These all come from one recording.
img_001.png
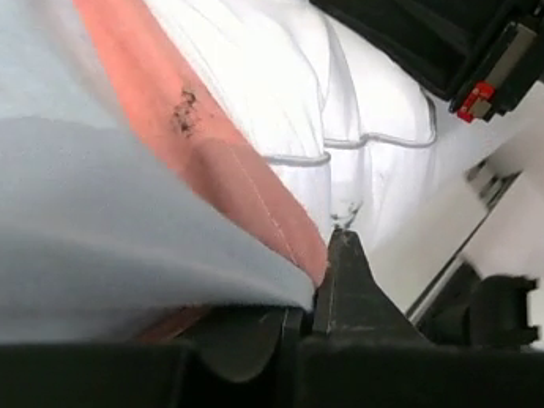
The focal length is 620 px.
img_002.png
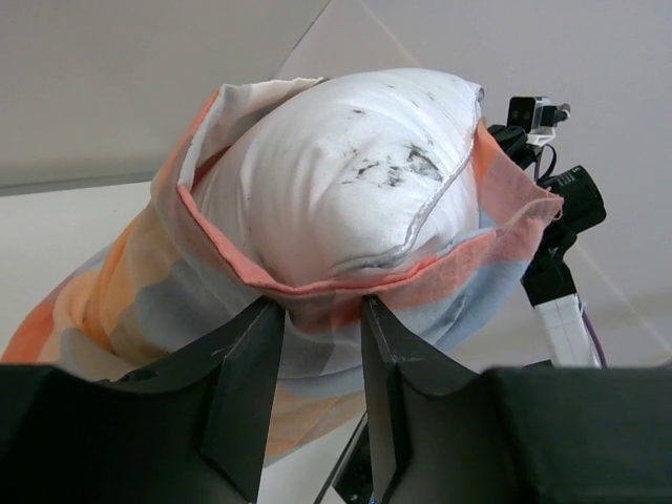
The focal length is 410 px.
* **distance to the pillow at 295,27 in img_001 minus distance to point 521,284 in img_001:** -33 cm
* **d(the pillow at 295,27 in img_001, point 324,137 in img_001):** 5 cm
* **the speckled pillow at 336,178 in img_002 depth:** 14 cm
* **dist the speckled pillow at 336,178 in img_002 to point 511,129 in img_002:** 39 cm
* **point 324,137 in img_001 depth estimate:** 23 cm
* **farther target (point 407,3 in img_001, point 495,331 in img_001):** point 495,331 in img_001
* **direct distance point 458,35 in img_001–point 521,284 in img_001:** 39 cm
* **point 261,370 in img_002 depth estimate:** 11 cm
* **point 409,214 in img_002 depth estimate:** 14 cm
